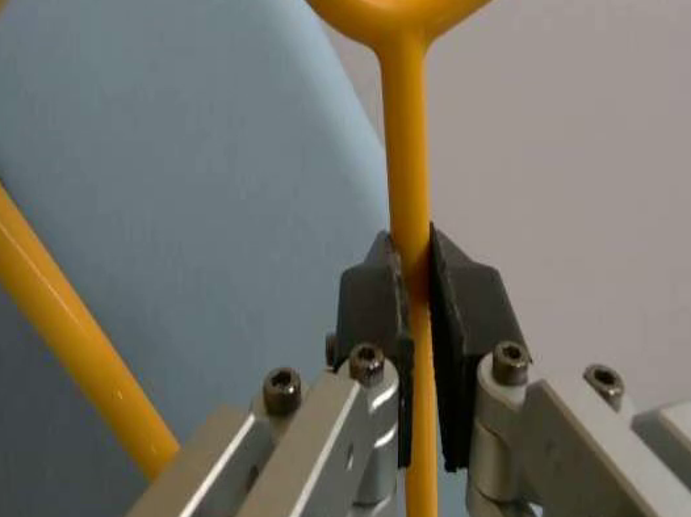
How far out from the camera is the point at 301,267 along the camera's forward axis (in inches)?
20.06

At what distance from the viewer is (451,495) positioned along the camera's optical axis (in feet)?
1.638

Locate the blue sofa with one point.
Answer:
[151,144]

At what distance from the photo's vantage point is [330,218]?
1.656 feet

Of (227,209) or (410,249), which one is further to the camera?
(227,209)

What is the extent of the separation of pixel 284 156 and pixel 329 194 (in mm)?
62

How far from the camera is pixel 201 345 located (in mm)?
533

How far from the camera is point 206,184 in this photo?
0.518m

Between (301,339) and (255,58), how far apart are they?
0.822ft

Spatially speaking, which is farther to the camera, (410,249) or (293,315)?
(293,315)

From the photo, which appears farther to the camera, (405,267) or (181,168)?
(181,168)

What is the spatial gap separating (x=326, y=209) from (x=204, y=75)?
0.183 metres

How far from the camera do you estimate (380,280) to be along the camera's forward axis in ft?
0.361

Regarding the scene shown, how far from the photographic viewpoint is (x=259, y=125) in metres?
0.505

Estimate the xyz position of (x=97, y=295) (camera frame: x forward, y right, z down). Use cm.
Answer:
(54.7, -30.7, 3.5)

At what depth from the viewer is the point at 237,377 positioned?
52.9 cm

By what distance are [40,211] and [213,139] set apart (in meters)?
0.237

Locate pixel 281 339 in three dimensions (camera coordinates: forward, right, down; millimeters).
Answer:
(518, -76, 72)
